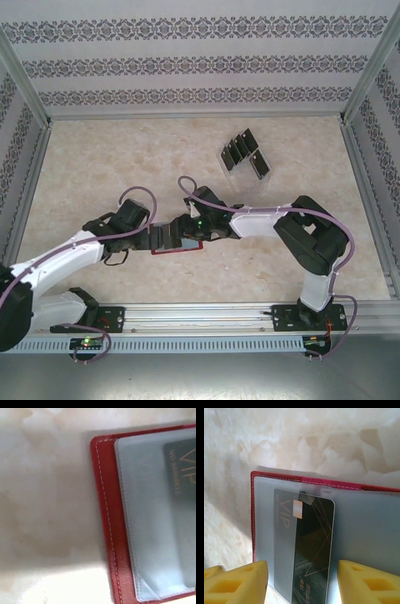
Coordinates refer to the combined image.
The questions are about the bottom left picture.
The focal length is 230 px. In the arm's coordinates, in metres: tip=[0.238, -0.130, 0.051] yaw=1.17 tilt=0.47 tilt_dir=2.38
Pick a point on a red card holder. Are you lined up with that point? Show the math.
Red card holder: pixel (107, 527)
Spot straight below the gripper: (69, 552)
Error right in the image ≈ 0.022 m
Error up in the image ≈ 0.015 m
Image right, in the arm's axes = (cos(yaw), sin(yaw)) = (cos(1.17), sin(1.17)) = (0.390, 0.921)
Image up, in the arm's axes = (-sin(yaw), cos(yaw)) = (-0.921, 0.390)
Move = error right × image right + error up × image up = 0.022 × (0.390, 0.921) + 0.015 × (-0.921, 0.390) = (-0.005, 0.026) m
Goal = tip + move = (0.238, -0.130) + (-0.005, 0.026) = (0.233, -0.104) m
Distance to move = √((-0.005)² + 0.026²) = 0.026 m
Lined up (within 0.02 m)? 0.026 ≥ 0.02, so no
